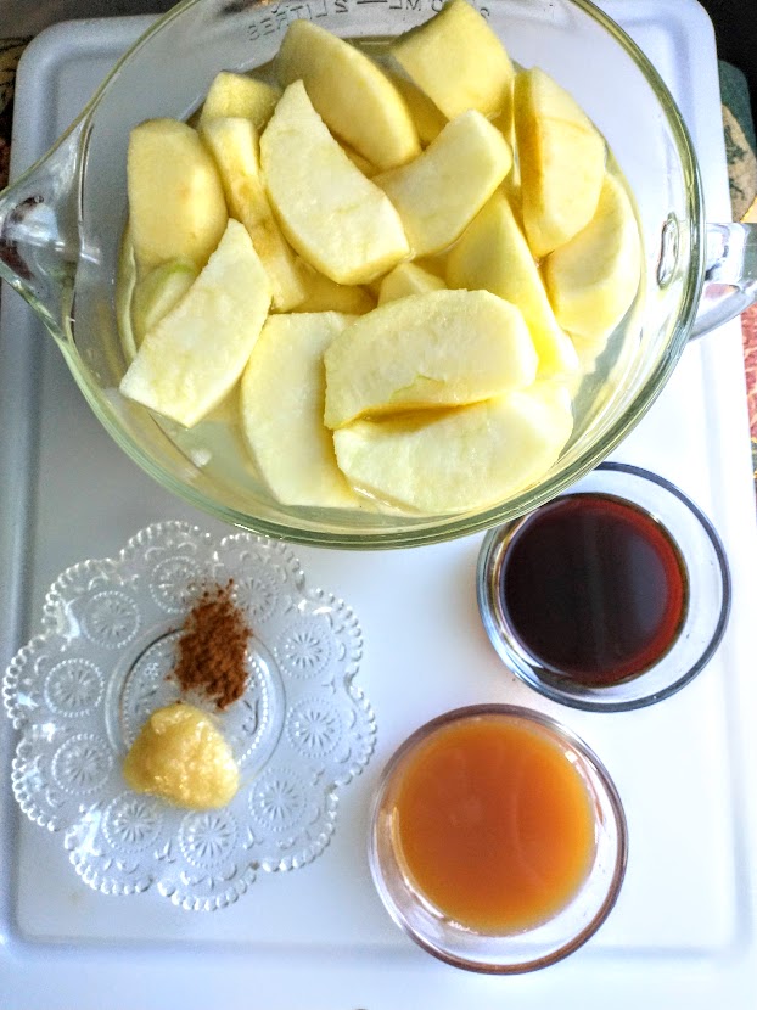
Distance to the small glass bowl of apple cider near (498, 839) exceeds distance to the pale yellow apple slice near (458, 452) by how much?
Approximately 3.4 inches.
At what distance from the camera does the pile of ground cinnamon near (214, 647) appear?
Approximately 22.0 inches.
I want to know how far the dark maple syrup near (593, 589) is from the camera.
Approximately 22.4 inches.
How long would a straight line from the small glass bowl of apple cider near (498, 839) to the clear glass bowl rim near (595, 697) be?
Approximately 2.5 inches.
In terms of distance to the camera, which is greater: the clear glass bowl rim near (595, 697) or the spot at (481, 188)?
The clear glass bowl rim near (595, 697).
